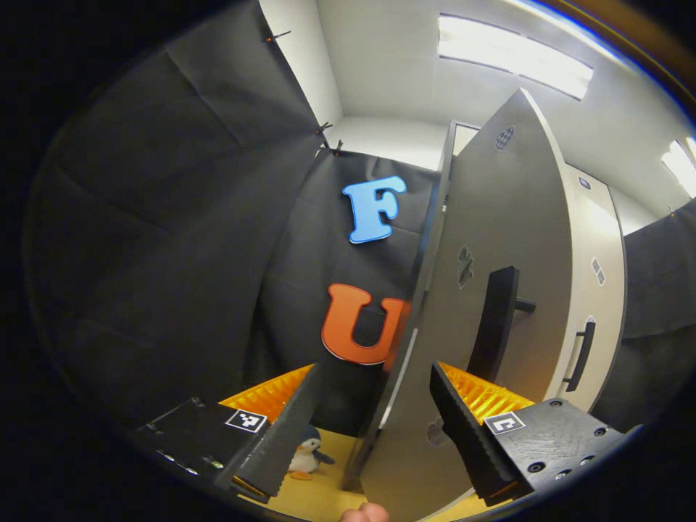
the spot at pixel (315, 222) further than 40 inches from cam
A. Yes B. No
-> B. No
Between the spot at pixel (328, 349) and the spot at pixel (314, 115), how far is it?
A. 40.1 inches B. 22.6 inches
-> A. 40.1 inches
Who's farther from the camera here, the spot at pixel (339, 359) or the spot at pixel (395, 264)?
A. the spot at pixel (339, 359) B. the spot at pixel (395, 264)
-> B. the spot at pixel (395, 264)
